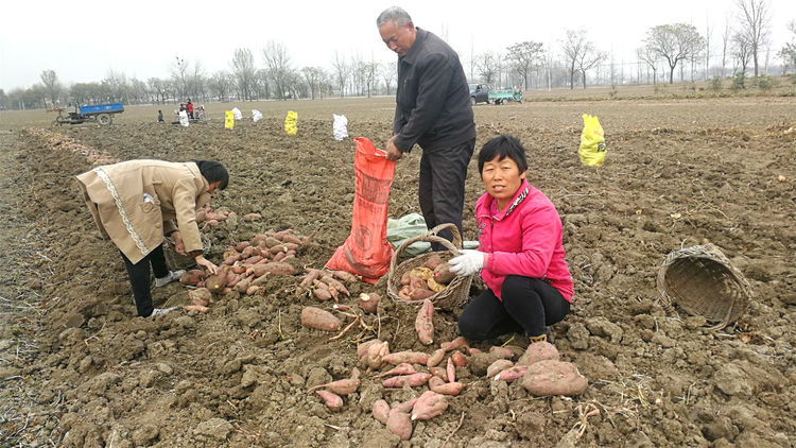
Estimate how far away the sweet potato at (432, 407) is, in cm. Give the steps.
Opposite edges: (410, 417), (448, 402)
Physical size: about 17.3 cm
Apparent size = sqrt((448 - 410)^2 + (417 - 402)^2) = 41 px
Focal length: about 450 px
Depth = focal length * physical size / apparent size = 450 * 17.3 / 41 = 189.9 cm
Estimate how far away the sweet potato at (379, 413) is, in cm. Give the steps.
Opposite edges: (381, 399), (381, 423)
Physical size: about 10.6 cm
Apparent size = 423 - 399 = 24 px
Depth = focal length * physical size / apparent size = 450 * 10.6 / 24 = 198.8 cm
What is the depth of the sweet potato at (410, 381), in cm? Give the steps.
Opposite edges: (382, 385), (431, 377)
Physical size: about 23.2 cm
Apparent size = sqrt((431 - 382)^2 + (385 - 377)^2) = 50 px
Depth = focal length * physical size / apparent size = 450 * 23.2 / 50 = 208.8 cm
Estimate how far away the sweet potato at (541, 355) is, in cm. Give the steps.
Opposite edges: (516, 363), (559, 353)
Physical size: about 20.1 cm
Apparent size = sqrt((559 - 516)^2 + (363 - 353)^2) = 44 px
Depth = focal length * physical size / apparent size = 450 * 20.1 / 44 = 205.6 cm
